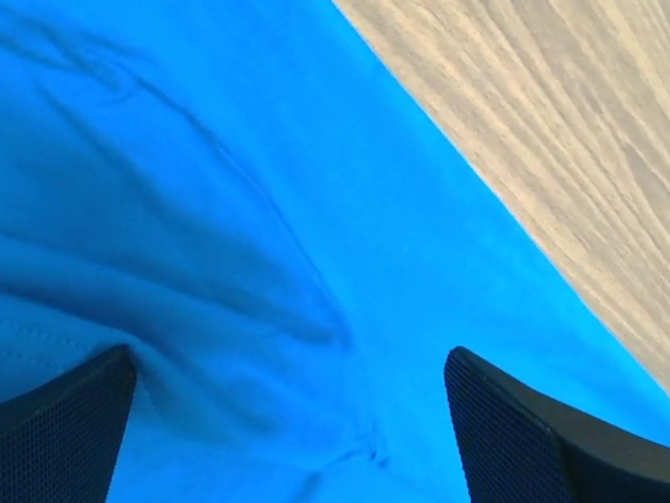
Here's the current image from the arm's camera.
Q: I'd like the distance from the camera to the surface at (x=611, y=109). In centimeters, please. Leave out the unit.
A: 26.8
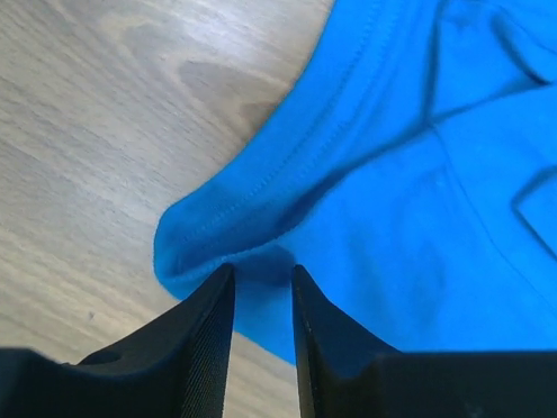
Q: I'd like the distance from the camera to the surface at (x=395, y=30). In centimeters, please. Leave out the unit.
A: 15.2
